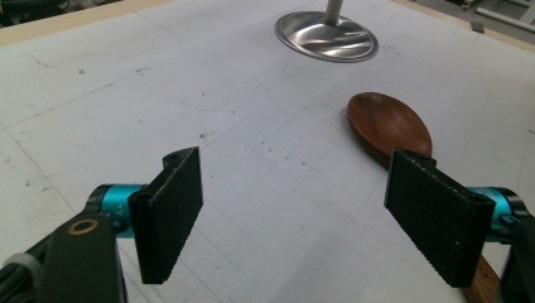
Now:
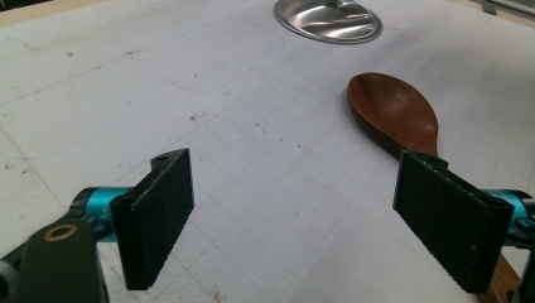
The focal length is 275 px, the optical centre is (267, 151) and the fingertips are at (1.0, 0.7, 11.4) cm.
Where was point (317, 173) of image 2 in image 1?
[321, 190]
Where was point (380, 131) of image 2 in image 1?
[378, 149]
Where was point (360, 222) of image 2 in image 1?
[362, 237]
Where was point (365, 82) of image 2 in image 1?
[363, 101]
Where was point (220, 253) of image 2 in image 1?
[233, 267]
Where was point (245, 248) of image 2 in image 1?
[256, 262]
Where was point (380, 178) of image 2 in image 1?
[379, 194]
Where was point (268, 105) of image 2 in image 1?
[273, 123]
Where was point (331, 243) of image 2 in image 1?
[335, 256]
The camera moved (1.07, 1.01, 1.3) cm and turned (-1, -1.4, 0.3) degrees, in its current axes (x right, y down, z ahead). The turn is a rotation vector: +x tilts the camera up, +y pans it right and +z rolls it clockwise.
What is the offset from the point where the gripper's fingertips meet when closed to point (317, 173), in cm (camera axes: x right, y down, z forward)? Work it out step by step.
In image 1: (321, 190)
Lens distortion: small
Corrected for the turn = (321, 190) rotated by (1, 1.4, -0.3) degrees = (328, 185)
Parallax in y = 185 - 173 = 12 px
Pixels from centre = 185 - 151 = 34 px
Depth = (focal length · move down - pixels from centre · move ahead) / parallax = (275 · 1.01 - 34 · 1.3) / 12 = (277.75 - 44.2) / 12 = 233.55 / 12 = 19.5 cm
Right of the camera = (x - centre x) · depth / focal length = (317 - 267) · 19.5 / 275 = 3.5 cm
Down from the camera = (y - centre y) · depth / focal length = (173 - 151) · 19.5 / 275 = 1.6 cm
From the fingertips = (right, down, depth) - fingertips = (3.5, 1.6, 19.5) - (1.0, 0.7, 11.4) = (2.5, 0.9, 8.1) cm
Between the fingers? no
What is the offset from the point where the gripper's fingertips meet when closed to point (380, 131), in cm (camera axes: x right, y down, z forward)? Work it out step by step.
In image 1: (378, 149)
Lens distortion: small
Corrected for the turn = (378, 149) rotated by (1, 1.4, -0.3) degrees = (386, 144)
Parallax in y = 144 - 131 = 13 px
Pixels from centre = 144 - 151 = -7 px
Depth = (focal length · move down - pixels from centre · move ahead) / parallax = (275 · 1.01 - (-7) · 1.3) / 13 = (277.75 - (-9.1)) / 13 = 286.85 / 13 = 22.1 cm
Right of the camera = (x - centre x) · depth / focal length = (380 - 267) · 22.1 / 275 = 9.1 cm
Down from the camera = (y - centre y) · depth / focal length = (131 - 151) · 22.1 / 275 = -1.6 cm
From the fingertips = (right, down, depth) - fingertips = (9.1, -1.6, 22.1) - (1.0, 0.7, 11.4) = (8.1, -2.3, 10.7) cm
Between the fingers? no
